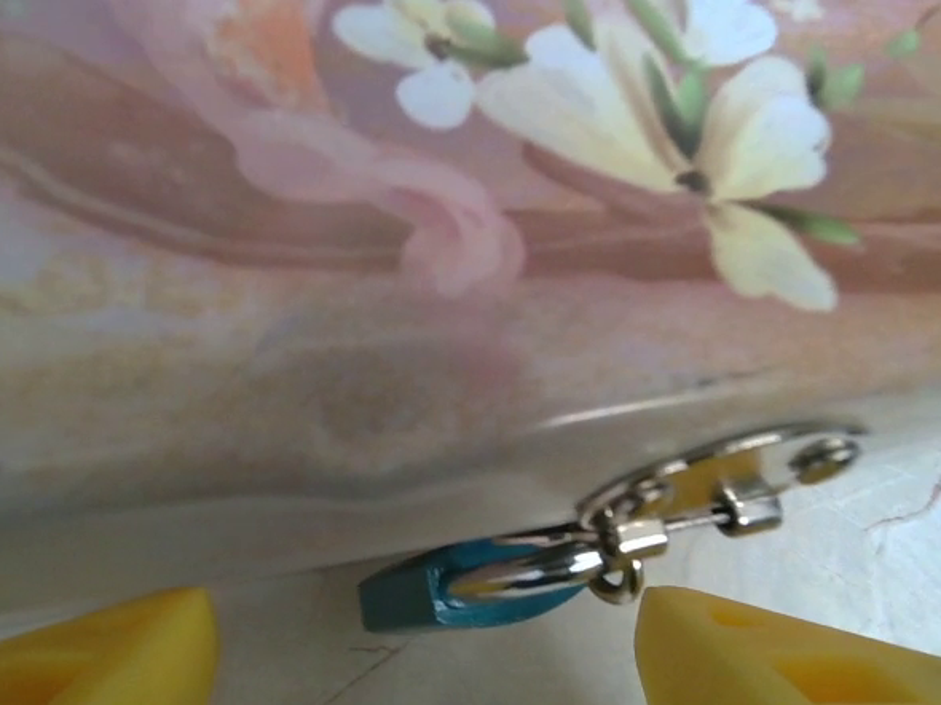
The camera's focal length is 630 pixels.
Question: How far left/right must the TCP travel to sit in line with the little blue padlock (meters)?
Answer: left: 0.003

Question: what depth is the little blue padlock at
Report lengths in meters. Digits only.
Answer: 0.097

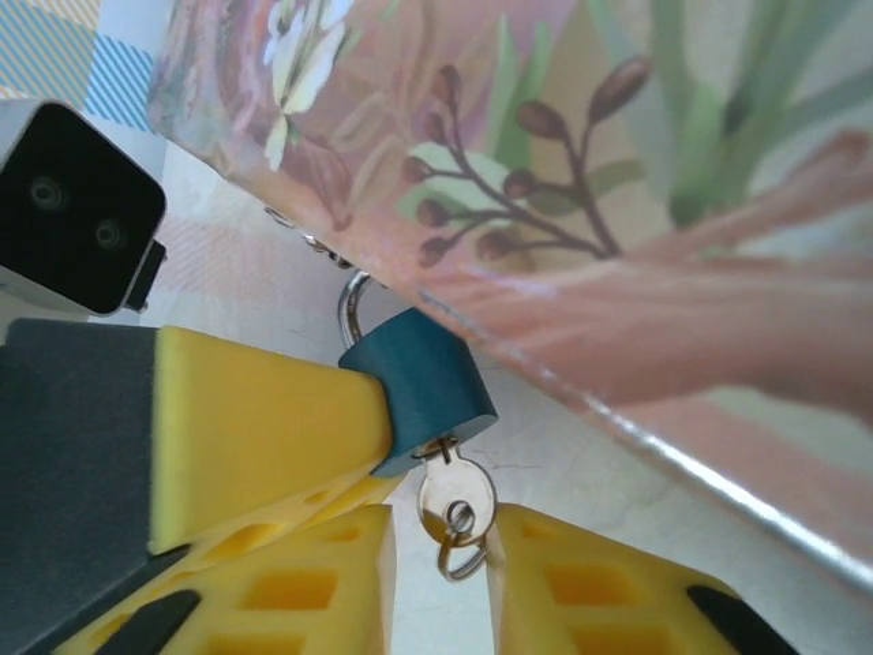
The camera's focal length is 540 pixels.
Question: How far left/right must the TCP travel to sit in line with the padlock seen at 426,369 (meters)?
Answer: left: 0.002

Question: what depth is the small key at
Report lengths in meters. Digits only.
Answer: 0.095

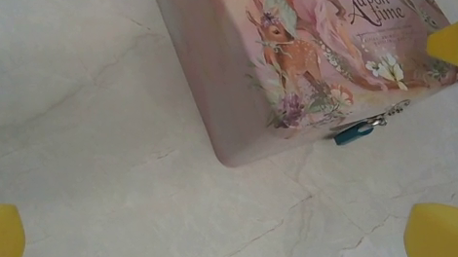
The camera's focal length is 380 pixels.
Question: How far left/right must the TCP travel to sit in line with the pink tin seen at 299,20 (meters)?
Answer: right: 0.062

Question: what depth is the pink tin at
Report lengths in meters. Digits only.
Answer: 0.270

